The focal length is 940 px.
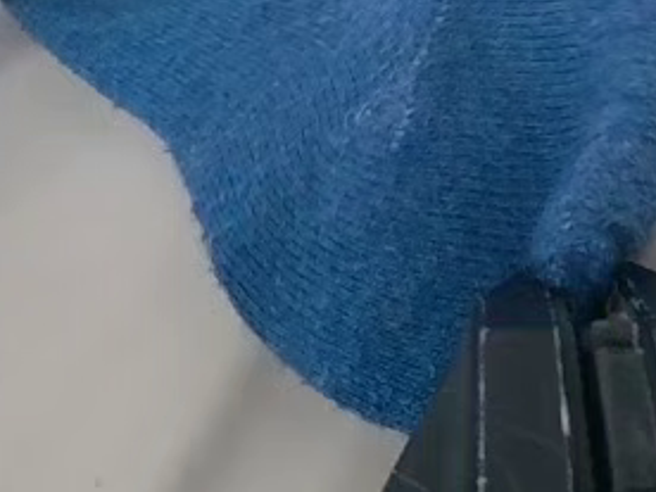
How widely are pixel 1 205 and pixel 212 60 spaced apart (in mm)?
53

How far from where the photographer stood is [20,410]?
143mm

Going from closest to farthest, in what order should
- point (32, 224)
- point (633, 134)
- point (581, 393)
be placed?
point (581, 393) → point (633, 134) → point (32, 224)

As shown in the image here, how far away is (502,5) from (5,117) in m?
0.109

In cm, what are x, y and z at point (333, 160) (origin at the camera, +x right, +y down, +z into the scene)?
(0.1, -1.0, 11.3)

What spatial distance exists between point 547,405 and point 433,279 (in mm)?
35

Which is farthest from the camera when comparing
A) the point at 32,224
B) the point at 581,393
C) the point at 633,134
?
the point at 32,224

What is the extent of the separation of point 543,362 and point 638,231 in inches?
0.96

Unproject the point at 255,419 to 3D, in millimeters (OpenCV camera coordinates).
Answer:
(-8, 21, 117)

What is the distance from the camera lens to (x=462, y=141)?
0.103 meters

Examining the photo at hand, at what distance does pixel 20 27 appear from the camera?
0.640ft

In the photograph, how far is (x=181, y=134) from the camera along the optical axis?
0.138m

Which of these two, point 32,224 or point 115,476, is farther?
point 32,224

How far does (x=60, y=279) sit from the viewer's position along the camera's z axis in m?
0.152

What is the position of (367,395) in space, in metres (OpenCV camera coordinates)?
(0.004, 0.016, 0.100)

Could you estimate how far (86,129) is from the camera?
6.59 inches

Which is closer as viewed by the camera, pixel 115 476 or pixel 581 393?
pixel 581 393

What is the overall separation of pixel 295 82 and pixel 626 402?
0.072 m

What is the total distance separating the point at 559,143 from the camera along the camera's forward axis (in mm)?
98

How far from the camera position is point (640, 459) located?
62mm

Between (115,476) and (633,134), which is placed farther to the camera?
(115,476)

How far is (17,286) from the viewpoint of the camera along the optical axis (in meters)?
0.158
